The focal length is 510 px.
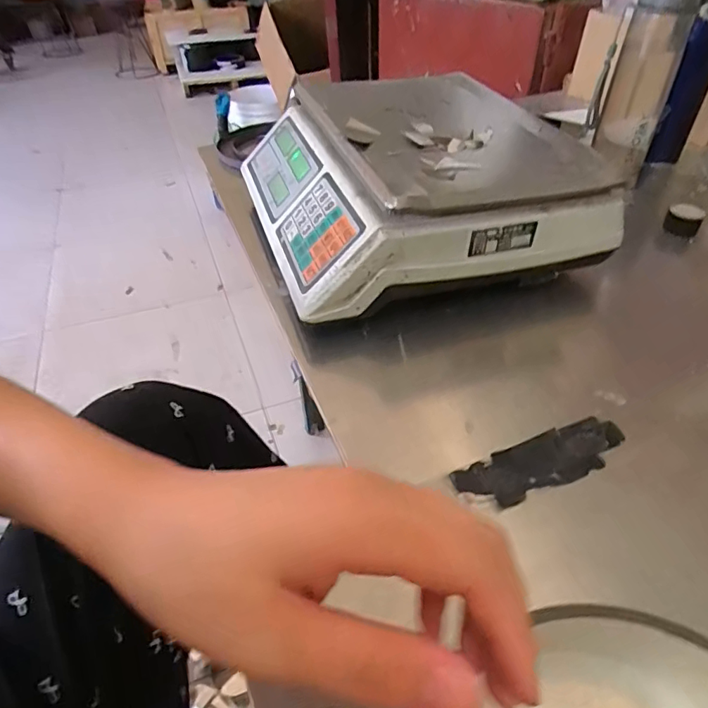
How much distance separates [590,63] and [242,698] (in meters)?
1.313

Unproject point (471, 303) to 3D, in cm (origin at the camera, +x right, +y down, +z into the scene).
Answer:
(11.3, -4.9, 48.9)

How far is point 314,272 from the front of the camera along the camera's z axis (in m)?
0.454

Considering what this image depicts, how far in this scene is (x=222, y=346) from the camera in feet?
5.925

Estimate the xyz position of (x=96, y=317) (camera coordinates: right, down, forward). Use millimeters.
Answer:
(-874, -125, 1712)

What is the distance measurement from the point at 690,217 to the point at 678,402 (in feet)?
1.033

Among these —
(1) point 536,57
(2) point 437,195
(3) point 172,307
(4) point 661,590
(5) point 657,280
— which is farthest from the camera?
(3) point 172,307

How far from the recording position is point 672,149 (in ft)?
2.385

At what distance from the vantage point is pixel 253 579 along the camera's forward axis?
147mm

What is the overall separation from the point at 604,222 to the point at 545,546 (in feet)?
1.022

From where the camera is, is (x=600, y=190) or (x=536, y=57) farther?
(x=536, y=57)

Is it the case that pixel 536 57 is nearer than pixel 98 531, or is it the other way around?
pixel 98 531

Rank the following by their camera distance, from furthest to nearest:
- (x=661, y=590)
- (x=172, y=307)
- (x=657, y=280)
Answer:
1. (x=172, y=307)
2. (x=657, y=280)
3. (x=661, y=590)

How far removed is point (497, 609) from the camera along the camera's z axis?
0.484 feet

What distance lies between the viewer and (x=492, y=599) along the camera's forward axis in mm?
147

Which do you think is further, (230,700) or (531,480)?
(230,700)

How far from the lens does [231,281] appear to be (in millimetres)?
1758

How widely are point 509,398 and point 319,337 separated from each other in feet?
0.758

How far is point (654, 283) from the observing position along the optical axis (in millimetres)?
873

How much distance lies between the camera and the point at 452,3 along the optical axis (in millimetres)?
1126

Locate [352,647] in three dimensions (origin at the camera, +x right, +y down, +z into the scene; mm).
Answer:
(0, 79, 137)

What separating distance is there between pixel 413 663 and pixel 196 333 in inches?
68.09

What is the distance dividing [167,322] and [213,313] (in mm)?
163
